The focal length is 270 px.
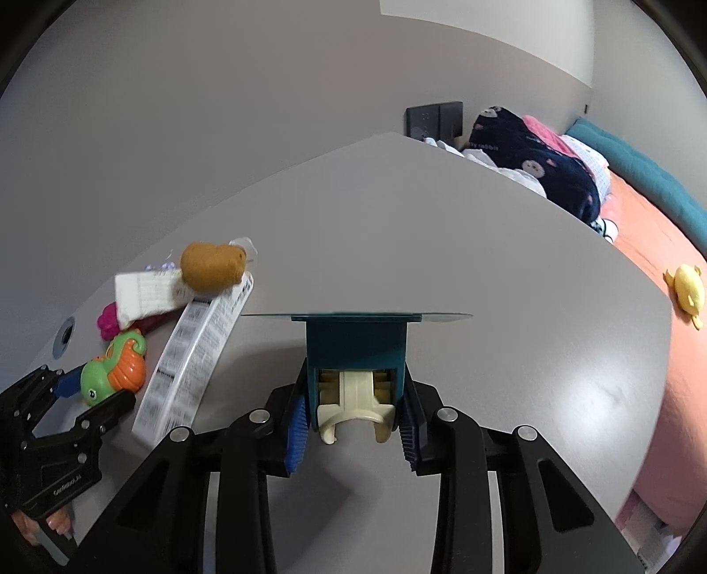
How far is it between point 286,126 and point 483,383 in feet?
1.174

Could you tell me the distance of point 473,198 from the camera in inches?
10.20

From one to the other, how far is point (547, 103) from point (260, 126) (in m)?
1.165

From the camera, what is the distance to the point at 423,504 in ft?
0.350

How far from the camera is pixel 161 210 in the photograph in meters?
0.259

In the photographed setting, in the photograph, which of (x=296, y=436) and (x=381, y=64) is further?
(x=381, y=64)

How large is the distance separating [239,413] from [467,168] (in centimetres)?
36.0

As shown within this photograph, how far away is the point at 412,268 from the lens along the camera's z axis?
20.5cm

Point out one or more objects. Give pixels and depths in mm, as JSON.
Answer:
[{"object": "counter", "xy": [442, 247], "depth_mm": 216}, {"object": "plain grey wall", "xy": [220, 109], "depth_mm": 230}, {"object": "grey table", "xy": [486, 247], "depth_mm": 212}]

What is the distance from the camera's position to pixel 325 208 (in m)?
0.267

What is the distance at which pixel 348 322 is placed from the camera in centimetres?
8.9

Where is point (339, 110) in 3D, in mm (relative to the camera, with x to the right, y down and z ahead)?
(-21, -270, 325)

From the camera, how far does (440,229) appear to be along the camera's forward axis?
9.05 inches

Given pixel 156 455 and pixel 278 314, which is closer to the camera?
pixel 156 455

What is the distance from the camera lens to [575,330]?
153mm

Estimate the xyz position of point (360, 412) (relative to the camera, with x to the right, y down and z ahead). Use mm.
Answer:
(2, 40, 88)

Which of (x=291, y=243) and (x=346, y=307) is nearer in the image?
(x=346, y=307)

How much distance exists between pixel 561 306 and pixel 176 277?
307mm
